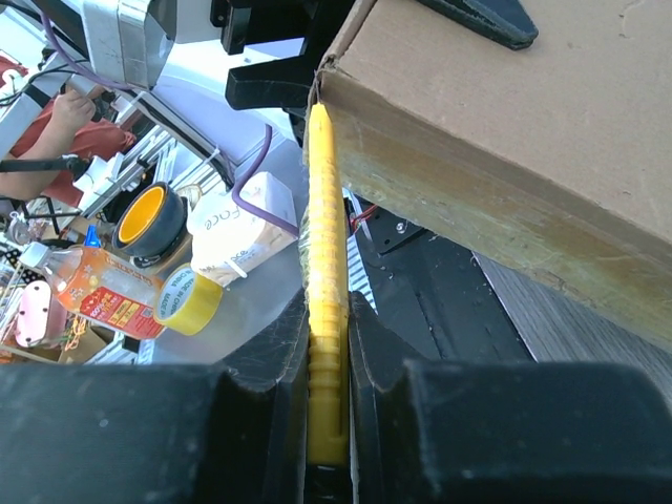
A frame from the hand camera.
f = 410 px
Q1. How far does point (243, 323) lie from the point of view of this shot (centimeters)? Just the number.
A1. 51.2

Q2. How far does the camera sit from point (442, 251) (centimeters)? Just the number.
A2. 38.7

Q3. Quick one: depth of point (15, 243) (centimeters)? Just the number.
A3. 291.7

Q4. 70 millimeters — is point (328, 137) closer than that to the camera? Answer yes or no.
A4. no

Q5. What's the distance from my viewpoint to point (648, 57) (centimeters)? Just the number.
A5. 17.0

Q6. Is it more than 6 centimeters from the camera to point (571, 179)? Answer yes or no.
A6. yes

